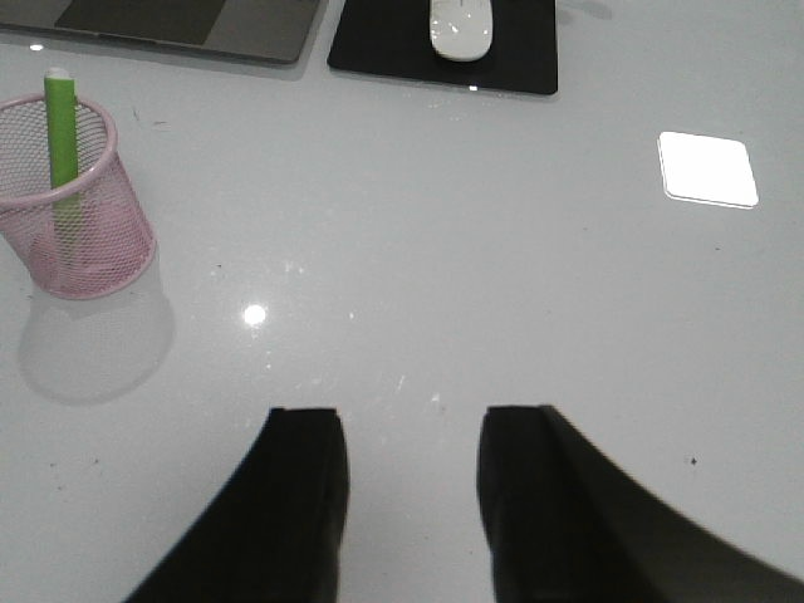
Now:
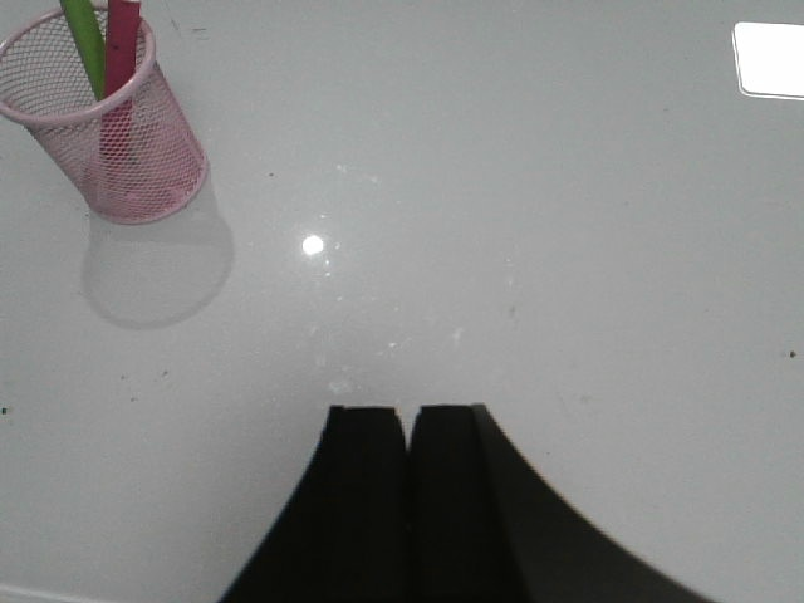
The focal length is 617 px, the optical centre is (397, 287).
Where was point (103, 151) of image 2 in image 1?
[57, 231]
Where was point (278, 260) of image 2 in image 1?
[219, 340]
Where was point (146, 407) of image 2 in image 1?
[75, 483]
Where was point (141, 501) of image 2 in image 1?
[62, 580]
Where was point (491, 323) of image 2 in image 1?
[419, 405]
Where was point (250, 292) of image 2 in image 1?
[189, 369]
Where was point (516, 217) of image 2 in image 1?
[445, 307]
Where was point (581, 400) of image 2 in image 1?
hidden
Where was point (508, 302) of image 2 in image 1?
[435, 385]
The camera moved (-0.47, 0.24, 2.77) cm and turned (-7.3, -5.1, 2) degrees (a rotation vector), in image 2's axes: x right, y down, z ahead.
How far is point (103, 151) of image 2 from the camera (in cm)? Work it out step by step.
Match in image 1: (57, 231)
Lens distortion: small
Corrected for the turn = (57, 231) rotated by (7.3, 5.1, -2) degrees = (117, 165)
Disparity in x = 117 − 103 = 14 px
Pixels from centre = 117 − 397 = -280 px
Depth = (focal length × move right − pixels from centre × move ahead) / disparity = (617 × (-0.47) − (-280) × 2.77) / 14 = (-289.99 − (-775.6)) / 14 = 485.61 / 14 = 34.7 cm
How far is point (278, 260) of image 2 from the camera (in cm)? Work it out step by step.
Match in image 1: (219, 340)
Lens distortion: small
Corrected for the turn = (219, 340) rotated by (7.3, 5.1, -2) degrees = (278, 266)
Disparity in y = 266 − 260 = 6 px, too small to triangulate
Estimated depth ≈ 38.1 cm
